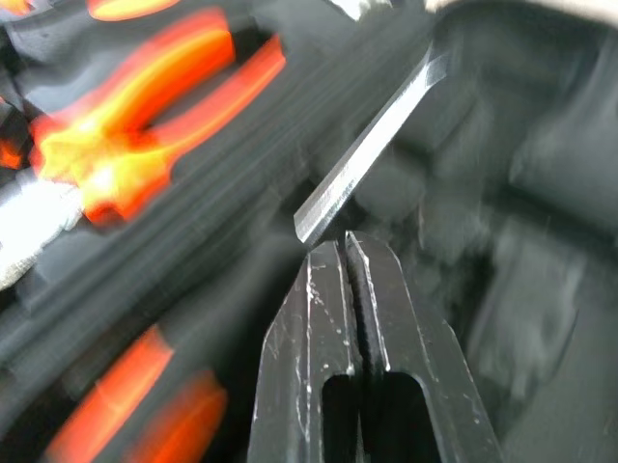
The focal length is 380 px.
How far back from the lens is the surface at (56, 213)? Use mm.
109 millimetres

Which is further into the scene, the surface at (566, 202) or the surface at (547, 405)?
the surface at (566, 202)

depth of the surface at (333, 107)
Use mm.
127 millimetres

